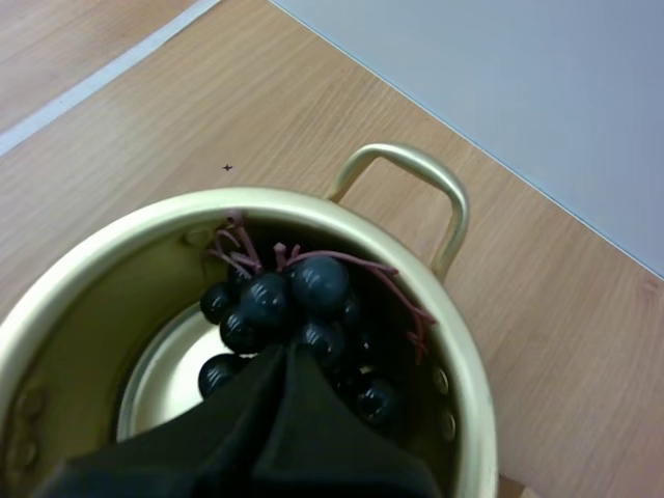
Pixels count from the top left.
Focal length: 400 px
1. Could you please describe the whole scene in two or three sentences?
A gold-coloured metal pot with a loop handle sits on a light wood-grain surface, holding a bunch of dark, shiny grapes with purplish stems. A dark, blurry gripper reaches into the pot from the bottom of the view. A plain pale grey-blue area fills the top right corner.
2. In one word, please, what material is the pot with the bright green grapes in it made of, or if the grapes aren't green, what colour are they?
Black
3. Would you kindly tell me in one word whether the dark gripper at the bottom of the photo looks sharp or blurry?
Blurry
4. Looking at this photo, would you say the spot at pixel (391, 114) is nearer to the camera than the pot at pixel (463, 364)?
no
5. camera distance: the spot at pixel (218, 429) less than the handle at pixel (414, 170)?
yes
